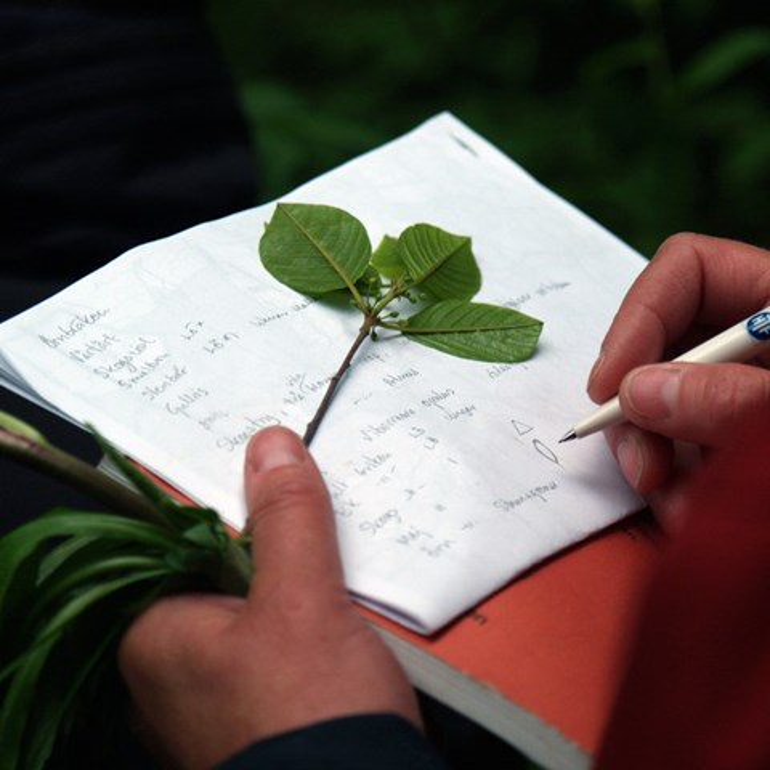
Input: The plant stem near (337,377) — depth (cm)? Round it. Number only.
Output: 55
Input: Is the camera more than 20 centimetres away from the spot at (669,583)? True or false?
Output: True.
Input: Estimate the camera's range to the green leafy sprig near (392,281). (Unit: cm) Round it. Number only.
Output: 59
